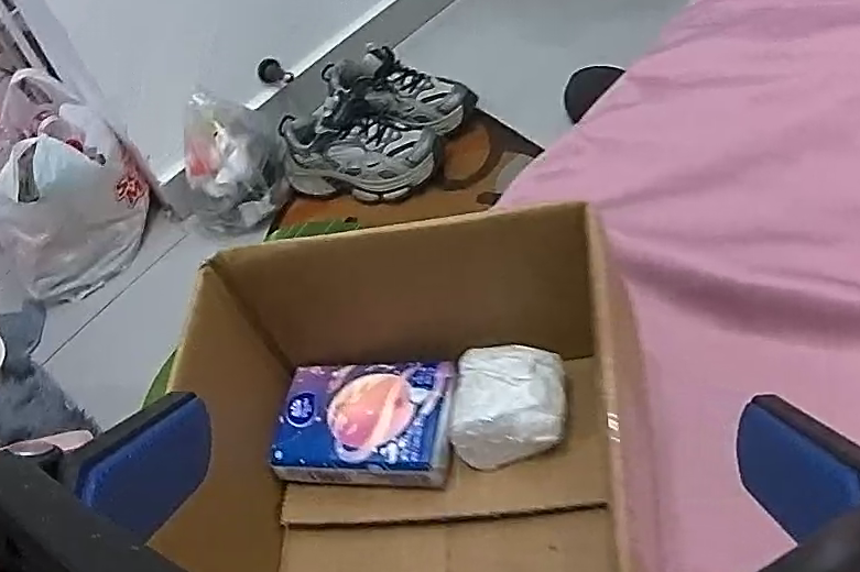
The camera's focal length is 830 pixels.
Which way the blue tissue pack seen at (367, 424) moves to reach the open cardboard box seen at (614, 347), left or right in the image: right.
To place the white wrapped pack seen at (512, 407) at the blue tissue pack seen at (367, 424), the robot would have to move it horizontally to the left in the image.
